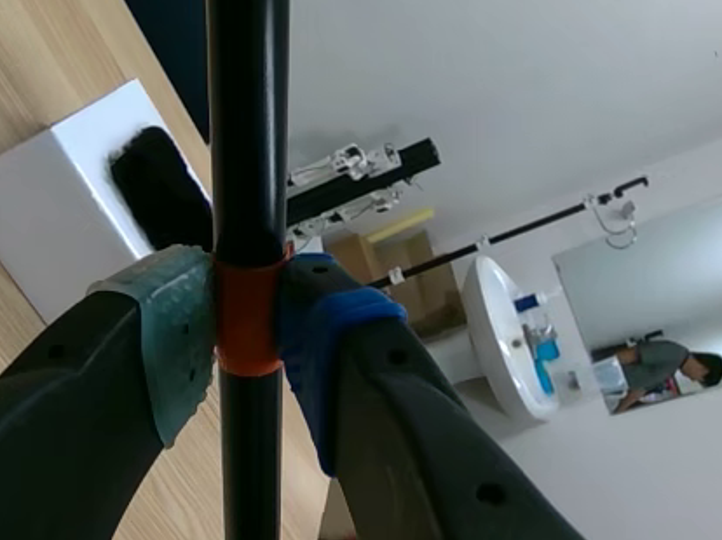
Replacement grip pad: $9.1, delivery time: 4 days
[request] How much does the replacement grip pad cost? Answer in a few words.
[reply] $9.1
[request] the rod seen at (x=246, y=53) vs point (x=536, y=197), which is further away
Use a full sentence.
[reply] Checking the rod seen at (x=246, y=53) against point (x=536, y=197), the farther from the camera turns out to be point (x=536, y=197).
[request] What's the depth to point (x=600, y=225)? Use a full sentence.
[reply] The camera sees point (x=600, y=225) at a depth of 2.59 meters.
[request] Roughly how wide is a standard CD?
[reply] A standard CD is about 12 centimetres across.
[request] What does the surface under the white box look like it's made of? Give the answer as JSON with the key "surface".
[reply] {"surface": "light wood"}
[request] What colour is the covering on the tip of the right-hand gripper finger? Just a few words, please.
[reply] Bright blue
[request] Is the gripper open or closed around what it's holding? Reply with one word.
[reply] Closed
